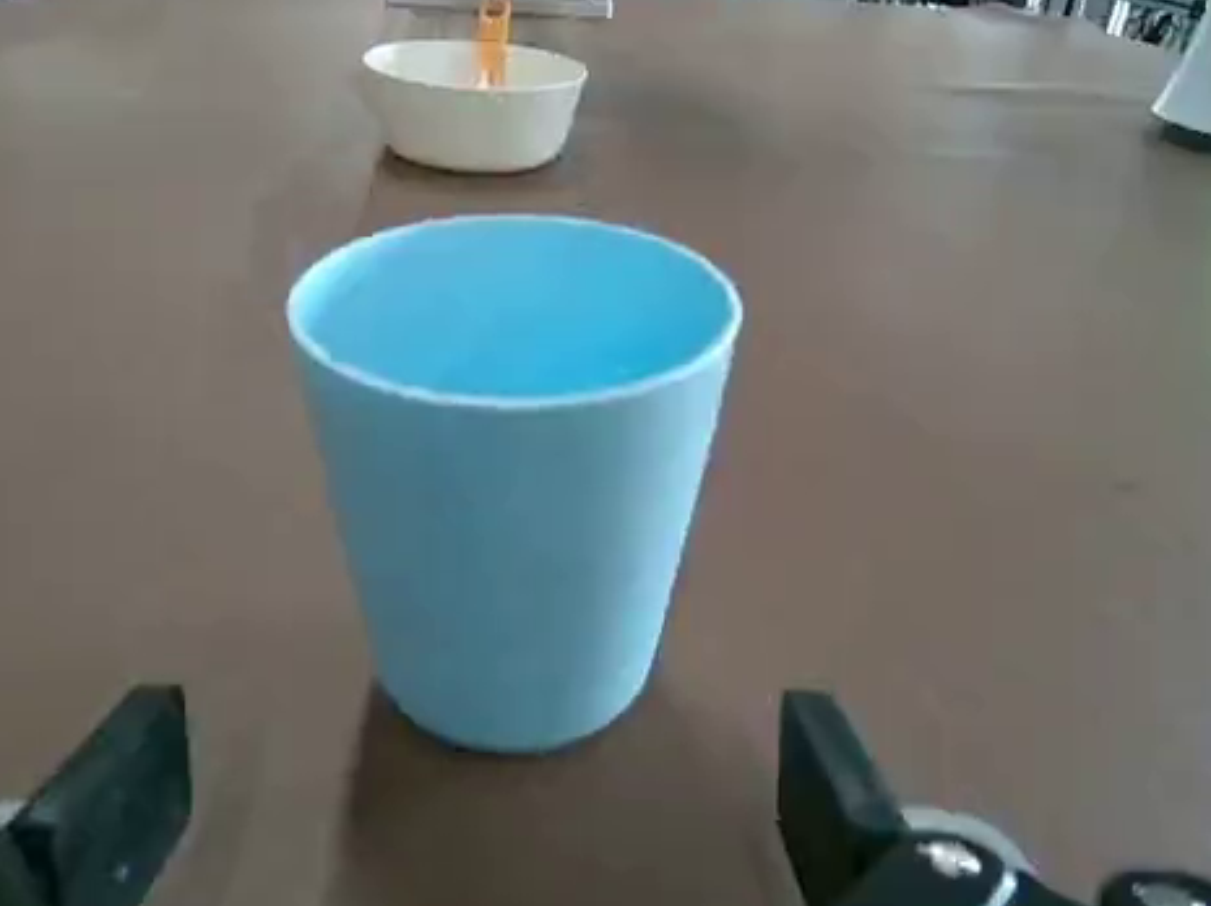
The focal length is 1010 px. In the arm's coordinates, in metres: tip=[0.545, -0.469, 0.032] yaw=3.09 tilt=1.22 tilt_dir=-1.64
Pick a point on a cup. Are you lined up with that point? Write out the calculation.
Cup: at (516, 467)
Where the gripper would land if lowered vertically: (483, 857)
Error right in the picture ≈ 0.003 m
Error up in the picture ≈ 0.008 m
Picture right, in the arm's axes = (cos(yaw), sin(yaw)) = (cos(3.09), sin(3.09)) = (-0.999, 0.052)
Picture up, in the arm's axes = (-sin(yaw), cos(yaw)) = (-0.052, -0.999)
Move = error right * picture right + error up * picture up = 0.003 * (-0.999, 0.052) + 0.008 * (-0.052, -0.999) = (-0.003, -0.008) m
New position = tip + move = (0.545, -0.469) + (-0.003, -0.008) = (0.542, -0.477) m
Distance to move = sqrt((-0.003)^2 + (-0.008)^2) = 0.009 m
Lined up (within 0.02 m)? 0.009 < 0.02, so yes
